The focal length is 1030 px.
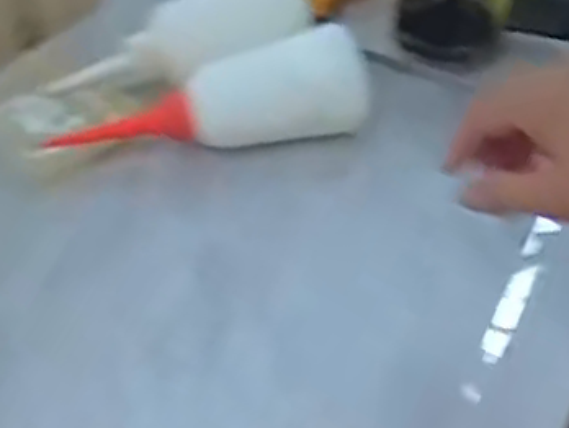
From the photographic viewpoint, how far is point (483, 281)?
56.2 cm

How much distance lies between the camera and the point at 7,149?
2.008 feet

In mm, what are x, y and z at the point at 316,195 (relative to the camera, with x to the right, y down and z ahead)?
(18, -11, 593)

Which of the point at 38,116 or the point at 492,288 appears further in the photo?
the point at 38,116

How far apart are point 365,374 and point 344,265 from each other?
6.9 cm

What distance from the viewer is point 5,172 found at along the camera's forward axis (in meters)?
0.598

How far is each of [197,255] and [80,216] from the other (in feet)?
0.227

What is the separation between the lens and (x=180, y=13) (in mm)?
632

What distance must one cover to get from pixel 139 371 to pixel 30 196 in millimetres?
130

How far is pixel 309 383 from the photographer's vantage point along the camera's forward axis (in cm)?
52.0

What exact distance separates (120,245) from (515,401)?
0.728 feet

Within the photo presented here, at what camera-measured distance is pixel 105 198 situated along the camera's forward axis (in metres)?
0.586

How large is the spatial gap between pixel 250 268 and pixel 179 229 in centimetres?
4.6

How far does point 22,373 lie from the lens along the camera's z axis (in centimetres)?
50.8

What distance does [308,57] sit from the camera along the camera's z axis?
1.952 feet

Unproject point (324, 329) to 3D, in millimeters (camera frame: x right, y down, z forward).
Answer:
(21, 59, 542)

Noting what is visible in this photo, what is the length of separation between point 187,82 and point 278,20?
0.075 m

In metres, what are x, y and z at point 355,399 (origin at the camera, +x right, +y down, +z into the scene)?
(0.035, 0.091, 0.514)

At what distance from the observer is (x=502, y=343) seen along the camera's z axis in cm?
53.2

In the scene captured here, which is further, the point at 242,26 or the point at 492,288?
the point at 242,26

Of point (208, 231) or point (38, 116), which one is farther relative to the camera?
point (38, 116)
